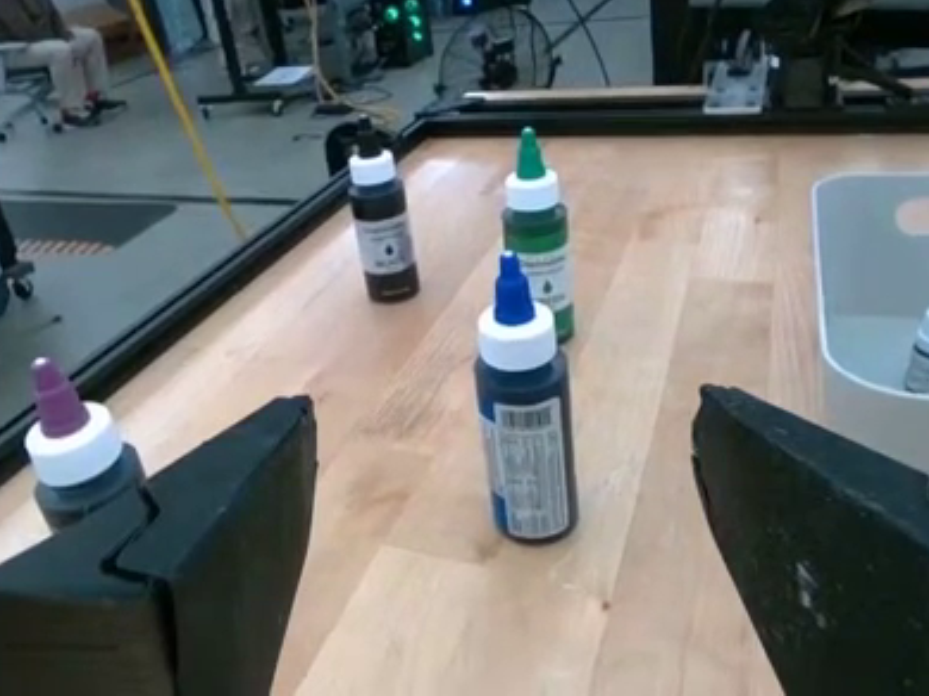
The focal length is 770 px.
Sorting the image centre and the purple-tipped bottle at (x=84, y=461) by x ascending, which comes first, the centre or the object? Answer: the object
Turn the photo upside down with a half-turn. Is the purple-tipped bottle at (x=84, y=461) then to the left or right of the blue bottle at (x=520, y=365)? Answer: right
